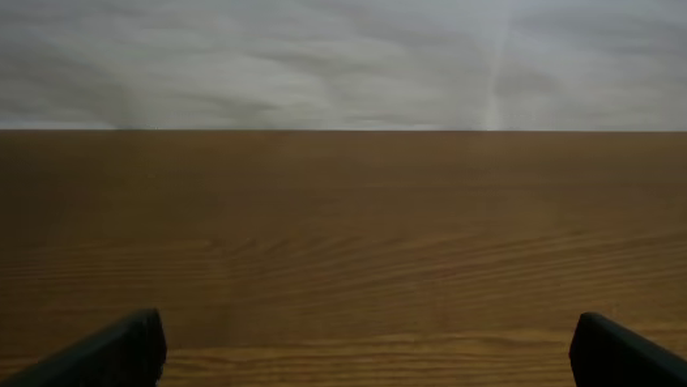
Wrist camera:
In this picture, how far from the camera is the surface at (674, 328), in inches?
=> 12.7in from the camera.
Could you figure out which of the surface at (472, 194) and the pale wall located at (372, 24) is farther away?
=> The pale wall located at (372, 24), by depth.
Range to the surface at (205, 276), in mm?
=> About 370mm from the camera.
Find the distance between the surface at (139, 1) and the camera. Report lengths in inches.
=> Maybe 21.4in.
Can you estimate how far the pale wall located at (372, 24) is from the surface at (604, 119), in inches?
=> It's about 16.0in.
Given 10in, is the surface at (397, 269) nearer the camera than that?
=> No.
